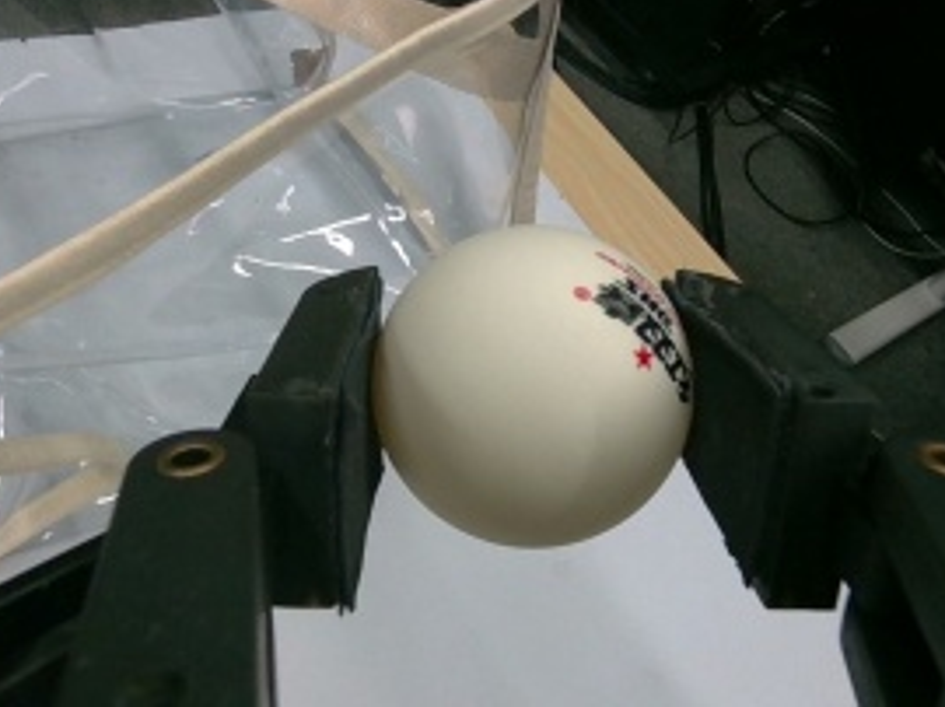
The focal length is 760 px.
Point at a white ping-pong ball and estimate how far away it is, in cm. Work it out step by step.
Pixel: (530, 358)
Opposite edges: (533, 225), (533, 544)
Size in the image = 544 - 225 = 319 px
Real size ~ 3.7 cm
Depth = focal length * real size / size in the image = 760 * 3.7 / 319 = 8.8 cm
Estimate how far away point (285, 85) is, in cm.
44.2
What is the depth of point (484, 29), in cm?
20.8
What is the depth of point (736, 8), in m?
1.567
